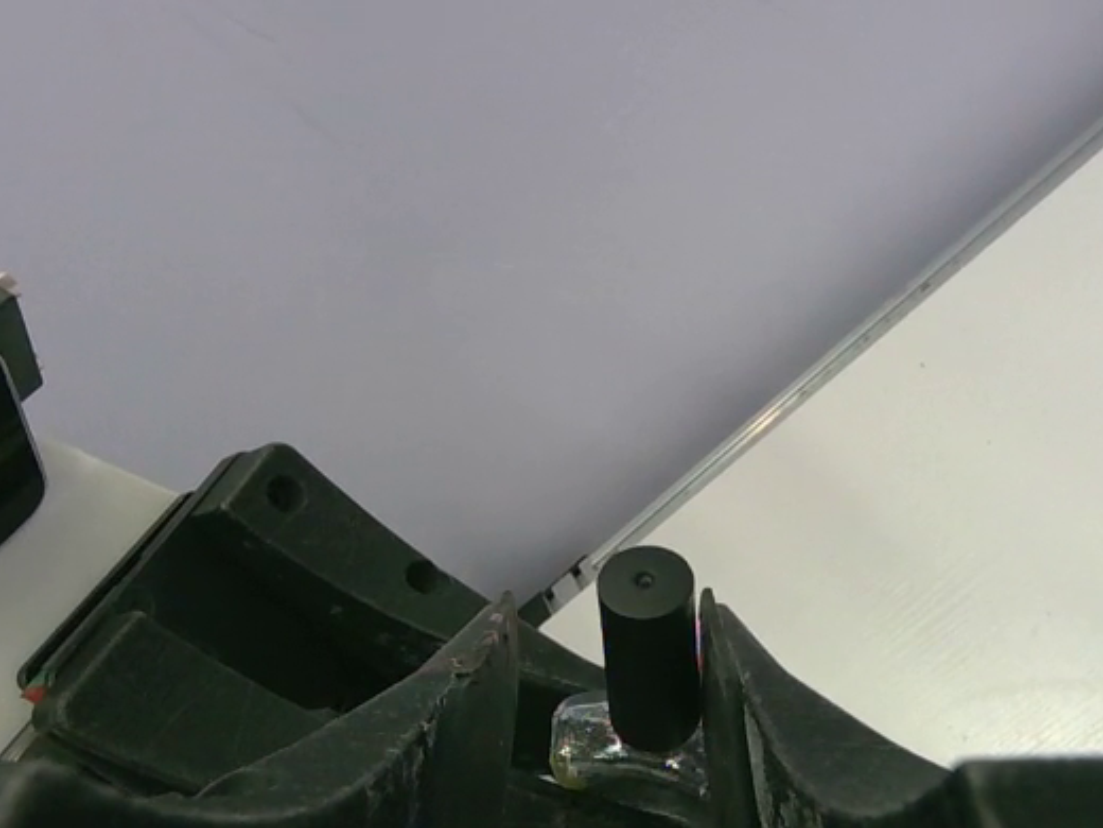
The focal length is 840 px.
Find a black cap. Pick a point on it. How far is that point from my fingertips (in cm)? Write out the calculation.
Where the fingertips would meet: at (607, 624), depth ≈ 14.9 cm
Black cap: at (648, 616), depth ≈ 11.9 cm
Forward = object depth - fingertip depth = 11.9 - 14.9 = -3.0 cm
Right of the fingertips ≈ 0.7 cm
Down from the fingertips ≈ -0.5 cm
Total distance = √(forward² + right² + down²) = √((-3.0)² + 0.7² + (-0.5)²) = 3.1 cm
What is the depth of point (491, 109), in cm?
47.6
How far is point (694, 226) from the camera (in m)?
0.575
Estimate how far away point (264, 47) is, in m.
0.415
